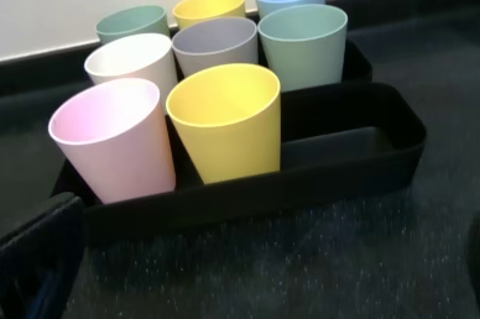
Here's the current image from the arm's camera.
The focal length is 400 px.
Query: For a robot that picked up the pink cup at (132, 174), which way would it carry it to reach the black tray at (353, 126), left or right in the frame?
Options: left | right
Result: right
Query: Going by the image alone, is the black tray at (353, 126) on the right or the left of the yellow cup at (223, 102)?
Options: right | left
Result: right
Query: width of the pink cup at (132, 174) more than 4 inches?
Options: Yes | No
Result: No
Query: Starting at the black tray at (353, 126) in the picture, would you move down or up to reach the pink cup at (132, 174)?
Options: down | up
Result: down
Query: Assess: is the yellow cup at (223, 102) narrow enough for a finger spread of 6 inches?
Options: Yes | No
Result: Yes
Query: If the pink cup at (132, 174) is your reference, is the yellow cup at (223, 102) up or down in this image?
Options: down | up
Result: up
